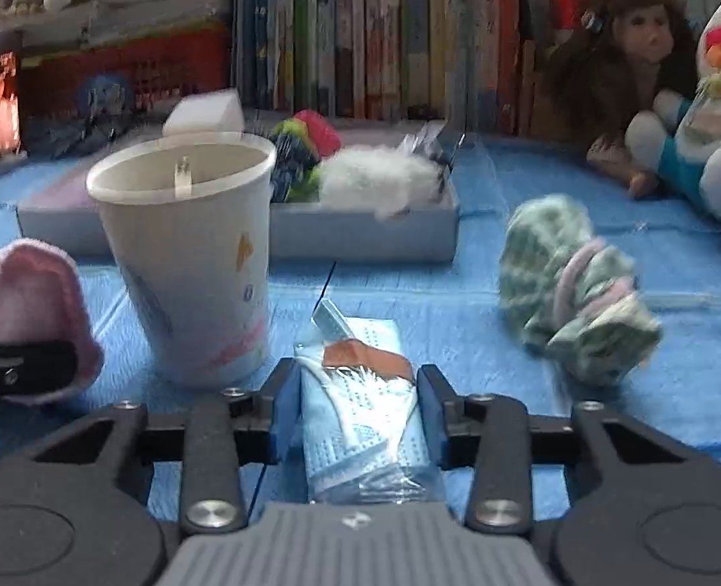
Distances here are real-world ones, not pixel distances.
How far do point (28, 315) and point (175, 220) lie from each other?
0.230 ft

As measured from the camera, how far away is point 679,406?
17.8 centimetres

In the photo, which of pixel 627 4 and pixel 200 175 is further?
pixel 627 4

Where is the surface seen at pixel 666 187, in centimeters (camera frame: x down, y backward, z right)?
(-9.6, -40.3, 29.6)

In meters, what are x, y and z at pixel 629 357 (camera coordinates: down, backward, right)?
(0.027, -0.171, 0.105)

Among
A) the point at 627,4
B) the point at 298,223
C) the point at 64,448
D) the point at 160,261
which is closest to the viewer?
the point at 64,448

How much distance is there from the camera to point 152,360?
0.211 metres

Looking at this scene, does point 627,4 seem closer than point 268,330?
No

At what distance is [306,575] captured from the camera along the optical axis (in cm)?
4.9

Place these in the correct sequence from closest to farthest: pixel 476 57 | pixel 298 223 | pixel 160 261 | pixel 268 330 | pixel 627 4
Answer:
pixel 160 261, pixel 268 330, pixel 298 223, pixel 627 4, pixel 476 57

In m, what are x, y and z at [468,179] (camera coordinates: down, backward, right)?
(-0.097, -0.410, 0.093)

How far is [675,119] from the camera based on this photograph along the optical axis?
1.291 feet

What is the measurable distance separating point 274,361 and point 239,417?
4.50 inches

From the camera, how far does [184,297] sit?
0.171 metres

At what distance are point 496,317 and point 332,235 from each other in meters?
0.103

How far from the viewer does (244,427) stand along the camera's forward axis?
0.096 meters

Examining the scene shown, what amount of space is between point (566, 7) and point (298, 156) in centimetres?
39.9

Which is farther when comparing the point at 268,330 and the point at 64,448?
the point at 268,330

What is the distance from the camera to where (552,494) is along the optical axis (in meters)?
0.148

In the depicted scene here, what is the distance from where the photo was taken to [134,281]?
17.1 cm

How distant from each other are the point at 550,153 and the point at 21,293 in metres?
0.508

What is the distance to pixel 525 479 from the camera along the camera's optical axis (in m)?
0.067

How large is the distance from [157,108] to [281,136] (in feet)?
1.114
